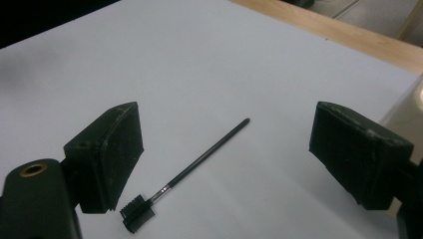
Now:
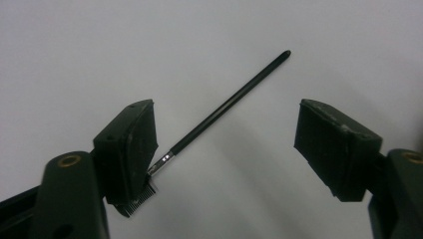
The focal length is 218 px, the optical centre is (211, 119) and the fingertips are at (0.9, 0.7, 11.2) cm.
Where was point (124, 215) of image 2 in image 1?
[130, 232]
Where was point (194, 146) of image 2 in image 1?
[188, 181]
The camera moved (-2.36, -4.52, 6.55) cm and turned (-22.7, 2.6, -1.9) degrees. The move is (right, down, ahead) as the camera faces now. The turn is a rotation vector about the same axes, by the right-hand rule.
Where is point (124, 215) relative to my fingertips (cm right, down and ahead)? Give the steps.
Same point in image 1: (130, 232)
Lens distortion: small
With the camera's turn undone = (130, 232) rotated by (22.7, -2.6, 1.9) degrees = (126, 135)
Shift in y = 135 − 215 = -80 px
Pixels from centre = 135 − 119 = 16 px
Depth = (focal length × move down − pixels from centre × move ahead) / shift = (218 × (-4.52) − 16 × 6.55) / (-80) = (-985.36 − 104.8) / (-80) = -1090.16 / (-80) = 13.6 cm
Right of the camera = (x − centre x) × depth / focal length = (124 − 211) × 13.6 / 218 = -5.4 cm
Down from the camera = (y − centre y) × depth / focal length = (215 − 119) × 13.6 / 218 = 6.0 cm
Offset = (right, down, depth) − fingertips = (-5.4, 6.0, 13.6) − (0.9, 0.7, 11.2) = (-6.3, 5.3, 2.4) cm
Is that point where the fingertips would close? no
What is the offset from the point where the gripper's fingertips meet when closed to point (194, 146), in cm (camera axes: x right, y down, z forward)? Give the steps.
Same point in image 1: (188, 181)
Lens distortion: small
With the camera's turn undone = (188, 181) rotated by (22.7, -2.6, 1.9) degrees = (178, 92)
Shift in y = 92 − 146 = -54 px
Pixels from centre = 92 − 119 = -27 px
Depth = (focal length × move down − pixels from centre × move ahead) / shift = (218 × (-4.52) − (-27) × 6.55) / (-54) = (-985.36 − (-176.85)) / (-54) = -808.51 / (-54) = 15.0 cm
Right of the camera = (x − centre x) × depth / focal length = (194 − 211) × 15.0 / 218 = -1.2 cm
Down from the camera = (y − centre y) × depth / focal length = (146 − 119) × 15.0 / 218 = 1.9 cm
Offset = (right, down, depth) − fingertips = (-1.2, 1.9, 15.0) − (0.9, 0.7, 11.2) = (-2.1, 1.2, 3.8) cm
Is that point where the fingertips would close? no
